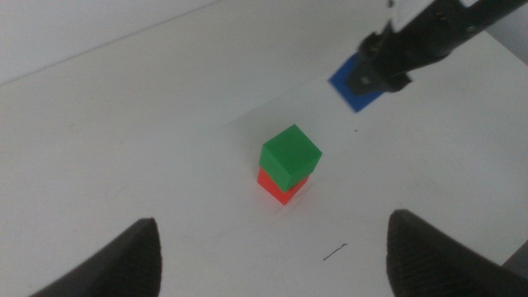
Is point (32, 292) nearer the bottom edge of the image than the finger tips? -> Yes.
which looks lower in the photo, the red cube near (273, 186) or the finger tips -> The finger tips.
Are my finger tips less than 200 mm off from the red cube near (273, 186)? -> No.
